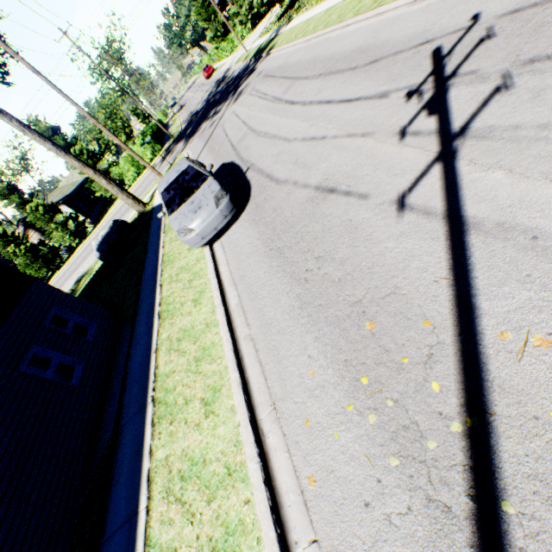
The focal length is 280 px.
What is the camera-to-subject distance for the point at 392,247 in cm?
375

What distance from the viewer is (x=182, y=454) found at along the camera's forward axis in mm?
4098

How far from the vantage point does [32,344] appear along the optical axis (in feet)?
29.1

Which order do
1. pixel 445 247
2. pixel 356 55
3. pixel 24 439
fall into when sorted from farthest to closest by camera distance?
pixel 356 55, pixel 24 439, pixel 445 247

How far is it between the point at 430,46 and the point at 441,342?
21.8 feet

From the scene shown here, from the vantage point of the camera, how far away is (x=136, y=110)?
55.9 metres

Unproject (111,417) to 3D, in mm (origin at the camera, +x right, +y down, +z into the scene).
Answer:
(-5000, 4317, 8398)

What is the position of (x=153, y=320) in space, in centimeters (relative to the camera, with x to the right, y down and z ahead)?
(-329, 120, 745)

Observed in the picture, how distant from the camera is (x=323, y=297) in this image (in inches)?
161

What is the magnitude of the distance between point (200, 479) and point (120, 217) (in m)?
26.1

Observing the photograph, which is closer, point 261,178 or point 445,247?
point 445,247

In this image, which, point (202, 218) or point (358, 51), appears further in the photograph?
point (358, 51)

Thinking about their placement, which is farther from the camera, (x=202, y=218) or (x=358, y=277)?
(x=202, y=218)

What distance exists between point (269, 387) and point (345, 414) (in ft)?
3.97

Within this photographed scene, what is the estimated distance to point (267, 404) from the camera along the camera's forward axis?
3.73m

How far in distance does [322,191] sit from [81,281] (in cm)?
2074

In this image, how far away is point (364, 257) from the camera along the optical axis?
3982 mm

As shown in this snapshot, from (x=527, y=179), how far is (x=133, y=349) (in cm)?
837

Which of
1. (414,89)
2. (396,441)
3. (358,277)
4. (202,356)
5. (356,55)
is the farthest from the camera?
(356,55)

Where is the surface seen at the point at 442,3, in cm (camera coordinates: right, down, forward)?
(399, -655, 664)

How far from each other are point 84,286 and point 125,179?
20140mm

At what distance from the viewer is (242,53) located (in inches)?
1241

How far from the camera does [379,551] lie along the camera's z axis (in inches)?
88.4
